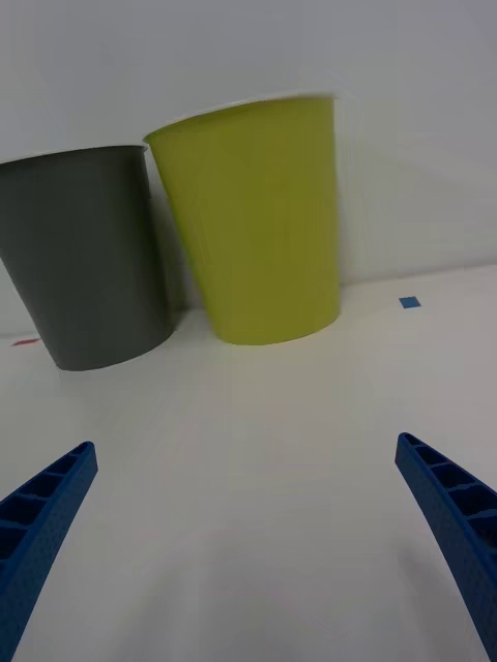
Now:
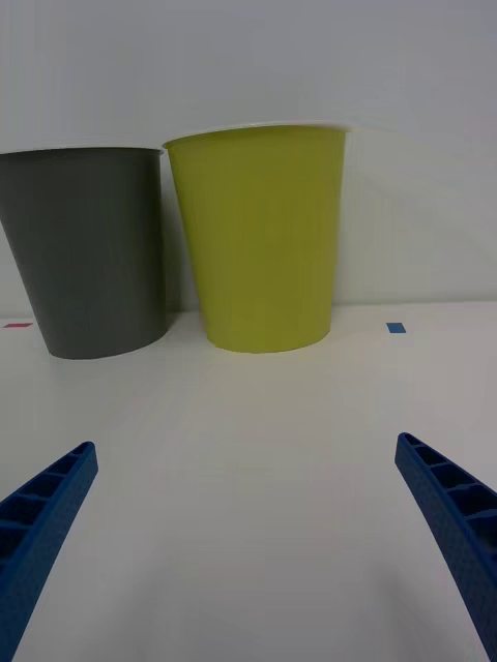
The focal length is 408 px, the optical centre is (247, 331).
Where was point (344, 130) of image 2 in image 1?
[330, 98]
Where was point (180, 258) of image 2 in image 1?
[179, 255]
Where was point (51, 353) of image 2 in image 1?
[57, 366]
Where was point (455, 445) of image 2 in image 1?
[483, 422]
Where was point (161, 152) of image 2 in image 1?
[144, 148]
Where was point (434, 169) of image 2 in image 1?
[433, 130]
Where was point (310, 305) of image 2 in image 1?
[315, 289]
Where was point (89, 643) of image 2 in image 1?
out of view
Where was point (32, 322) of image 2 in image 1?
[39, 337]
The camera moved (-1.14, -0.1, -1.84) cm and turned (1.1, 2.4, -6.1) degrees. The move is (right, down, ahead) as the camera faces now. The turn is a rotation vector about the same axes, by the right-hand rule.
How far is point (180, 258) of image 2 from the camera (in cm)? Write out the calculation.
In image 1: (179, 255)
Lens distortion: small
Without the rotation = (179, 255) rotated by (-1.1, -2.4, 6.1) degrees = (170, 255)
Disparity in x = 170 - 180 = -10 px
Pixels from centre = 170 - 247 = -77 px
Depth = (focal length * move right - pixels from centre * move ahead) / disparity = (408 * (-1.14) - (-77) * (-1.84)) / (-10) = (-465.12 - 141.68) / (-10) = -606.8 / (-10) = 60.7 cm
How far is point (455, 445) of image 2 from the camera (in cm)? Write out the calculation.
In image 1: (483, 422)
Lens distortion: small
Without the rotation = (483, 422) rotated by (-1.1, -2.4, 6.1) degrees = (451, 451)
Disparity in y = 451 - 445 = 6 px, too small to triangulate
Depth: about 27.8 cm
